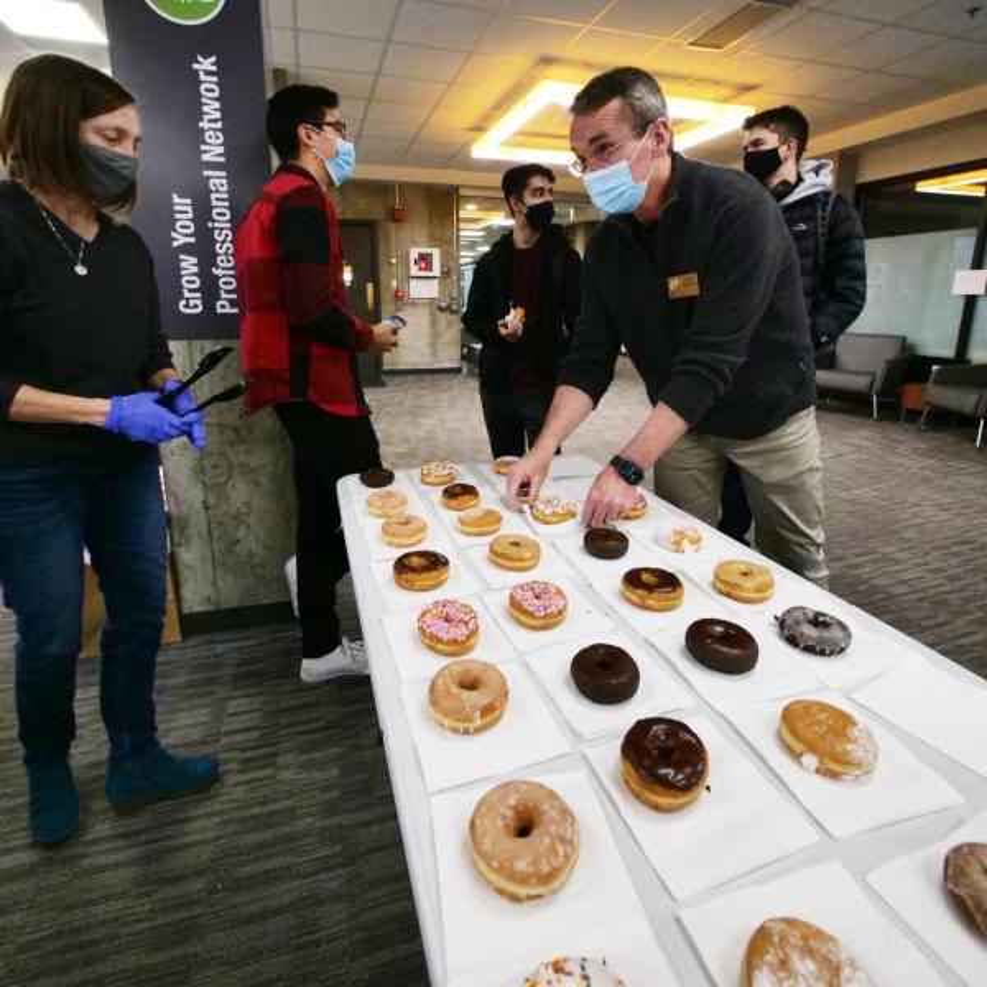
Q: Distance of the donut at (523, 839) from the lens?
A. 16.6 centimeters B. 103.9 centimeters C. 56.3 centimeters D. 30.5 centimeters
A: C. 56.3 centimeters
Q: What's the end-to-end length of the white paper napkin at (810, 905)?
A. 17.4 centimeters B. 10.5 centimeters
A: A. 17.4 centimeters
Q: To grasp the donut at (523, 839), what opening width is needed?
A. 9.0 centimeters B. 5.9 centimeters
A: A. 9.0 centimeters
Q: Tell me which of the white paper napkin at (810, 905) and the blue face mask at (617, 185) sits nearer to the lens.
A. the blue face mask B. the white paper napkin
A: B. the white paper napkin
